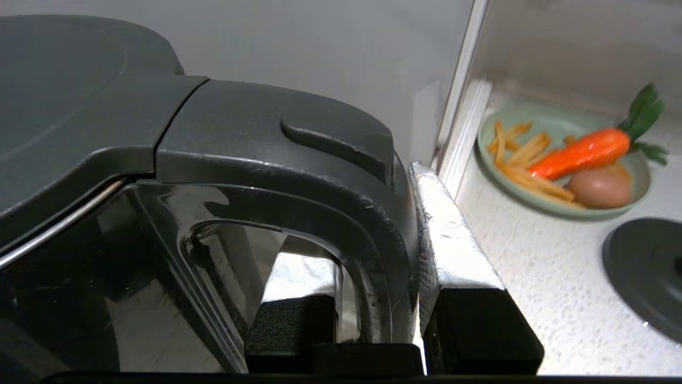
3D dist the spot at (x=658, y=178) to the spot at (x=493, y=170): 9 inches
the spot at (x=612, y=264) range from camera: 13 inches
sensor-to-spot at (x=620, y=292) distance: 13 inches
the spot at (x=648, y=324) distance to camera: 12 inches
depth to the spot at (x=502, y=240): 15 inches
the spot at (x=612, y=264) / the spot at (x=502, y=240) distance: 4 inches
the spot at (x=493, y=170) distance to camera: 17 inches
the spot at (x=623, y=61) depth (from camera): 16 inches
